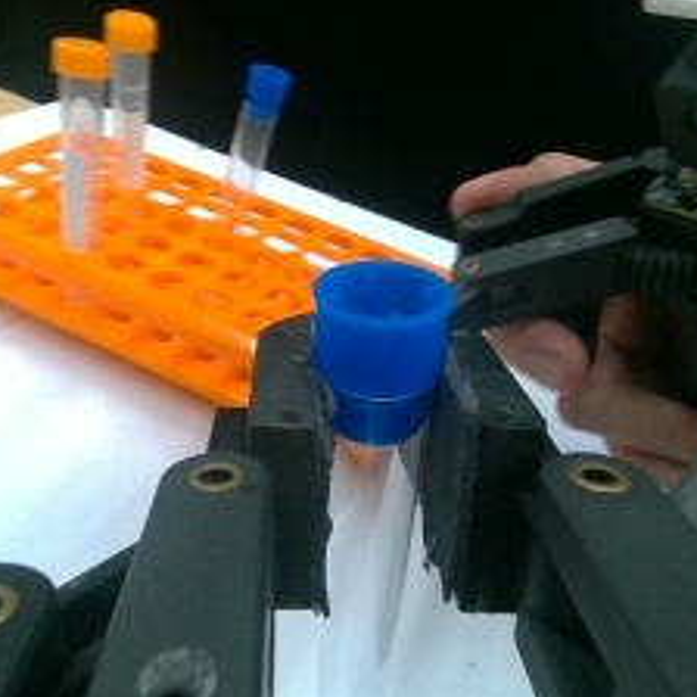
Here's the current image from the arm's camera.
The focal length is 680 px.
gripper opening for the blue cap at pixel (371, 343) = 17 mm.
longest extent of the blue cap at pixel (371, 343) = 27 mm.
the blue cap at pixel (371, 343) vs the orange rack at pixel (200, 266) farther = The orange rack.
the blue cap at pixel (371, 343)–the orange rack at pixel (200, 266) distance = 236 mm.
